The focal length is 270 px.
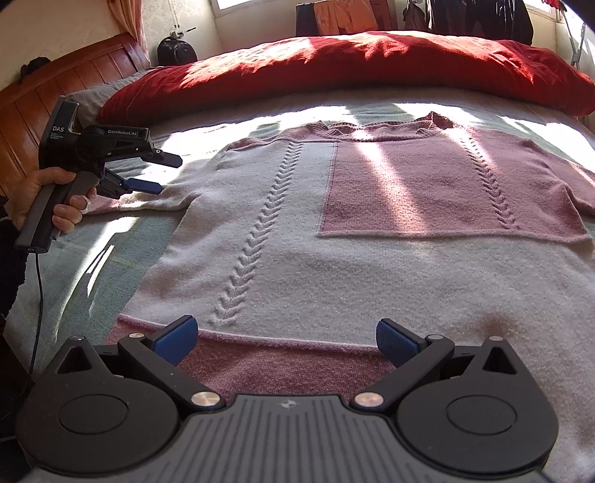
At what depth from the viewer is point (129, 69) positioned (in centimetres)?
111.0

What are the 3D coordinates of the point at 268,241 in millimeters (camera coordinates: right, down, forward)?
(-17, -12, 237)

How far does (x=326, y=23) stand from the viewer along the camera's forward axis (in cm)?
125.3

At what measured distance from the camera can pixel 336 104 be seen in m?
0.515

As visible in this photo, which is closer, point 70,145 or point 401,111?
point 70,145

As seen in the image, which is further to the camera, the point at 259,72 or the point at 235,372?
the point at 259,72

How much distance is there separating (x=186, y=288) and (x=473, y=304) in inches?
8.56

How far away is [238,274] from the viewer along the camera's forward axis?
0.218 m

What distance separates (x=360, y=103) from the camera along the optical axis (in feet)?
1.654

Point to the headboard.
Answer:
(22, 111)

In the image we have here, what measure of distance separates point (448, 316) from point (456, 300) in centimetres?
1.5

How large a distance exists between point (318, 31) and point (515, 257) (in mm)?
1805

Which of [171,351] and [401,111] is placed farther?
[401,111]

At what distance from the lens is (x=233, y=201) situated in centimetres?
29.6

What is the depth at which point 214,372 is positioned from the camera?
167mm

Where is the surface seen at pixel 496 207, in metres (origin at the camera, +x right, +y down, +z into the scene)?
(0.193, -0.044, 0.201)

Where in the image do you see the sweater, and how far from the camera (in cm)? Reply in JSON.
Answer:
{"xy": [283, 230], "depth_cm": 24.4}

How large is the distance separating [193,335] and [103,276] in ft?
0.731

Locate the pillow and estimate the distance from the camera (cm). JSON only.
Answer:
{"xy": [87, 100], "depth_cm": 85.4}

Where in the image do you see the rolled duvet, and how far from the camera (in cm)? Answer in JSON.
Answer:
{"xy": [335, 62], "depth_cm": 56.0}

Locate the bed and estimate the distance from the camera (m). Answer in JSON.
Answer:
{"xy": [74, 275], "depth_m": 0.290}

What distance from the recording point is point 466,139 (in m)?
0.295
